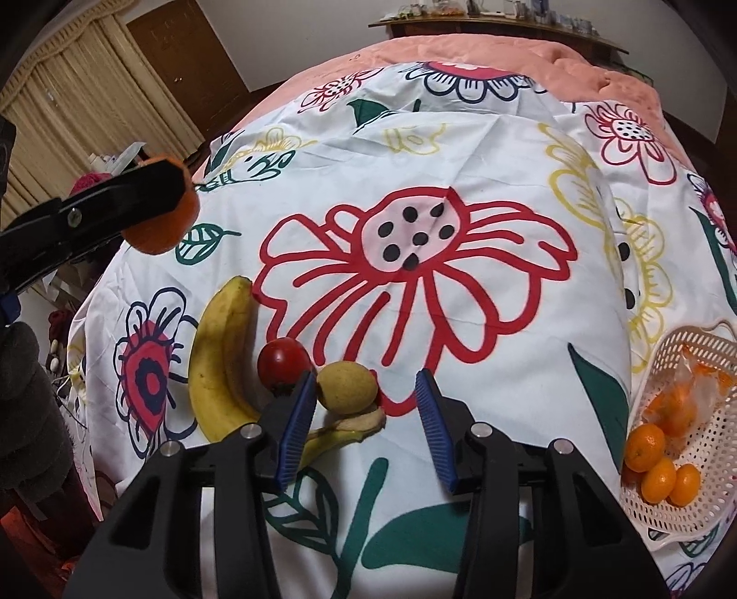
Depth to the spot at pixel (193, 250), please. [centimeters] About 20.0 cm.
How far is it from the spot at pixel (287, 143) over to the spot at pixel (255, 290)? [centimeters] Roughly 42.6 cm.
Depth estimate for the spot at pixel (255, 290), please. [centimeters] 18.1 cm, roughly.
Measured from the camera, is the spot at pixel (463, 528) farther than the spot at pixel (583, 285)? no
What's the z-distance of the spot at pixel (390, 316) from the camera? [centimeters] Depth: 14.9 cm.
